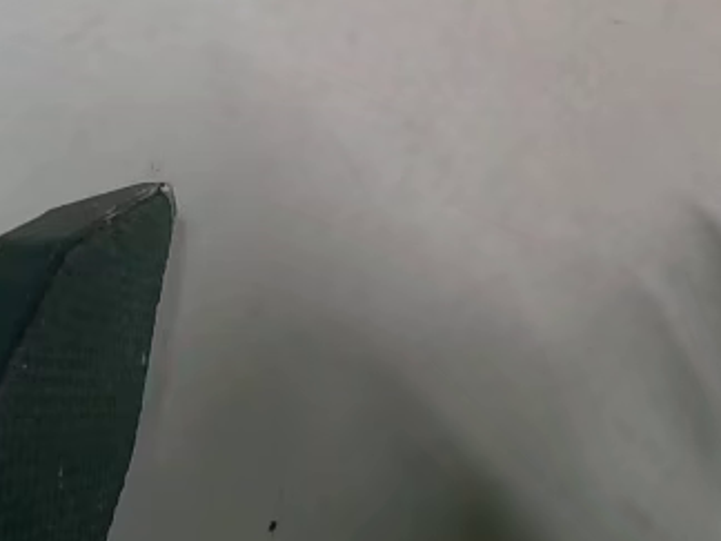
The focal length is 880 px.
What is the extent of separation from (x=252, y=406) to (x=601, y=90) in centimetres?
6.7

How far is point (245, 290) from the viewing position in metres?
0.105

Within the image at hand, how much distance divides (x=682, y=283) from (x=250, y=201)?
0.055 meters

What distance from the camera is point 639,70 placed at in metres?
0.126

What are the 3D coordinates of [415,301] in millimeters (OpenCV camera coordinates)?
(7, 4, 106)

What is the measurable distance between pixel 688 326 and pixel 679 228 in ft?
0.046

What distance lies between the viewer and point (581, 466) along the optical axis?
97 mm

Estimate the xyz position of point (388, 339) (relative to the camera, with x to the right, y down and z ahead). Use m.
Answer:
(0.003, 0.008, 0.103)

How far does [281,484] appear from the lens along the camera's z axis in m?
0.095

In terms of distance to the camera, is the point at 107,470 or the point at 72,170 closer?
the point at 107,470

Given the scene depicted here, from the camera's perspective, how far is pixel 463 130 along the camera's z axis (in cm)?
11.9

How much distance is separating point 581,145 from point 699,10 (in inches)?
1.42

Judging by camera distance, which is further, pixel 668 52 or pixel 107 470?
pixel 668 52

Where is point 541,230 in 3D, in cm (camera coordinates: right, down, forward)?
(2.3, -0.5, 11.1)

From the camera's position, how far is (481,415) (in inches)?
3.92

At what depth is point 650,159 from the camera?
0.118 metres

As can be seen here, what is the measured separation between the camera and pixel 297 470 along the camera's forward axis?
0.096 metres

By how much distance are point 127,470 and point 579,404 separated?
49 mm

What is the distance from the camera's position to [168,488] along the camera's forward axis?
0.094m

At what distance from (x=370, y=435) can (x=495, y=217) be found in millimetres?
33
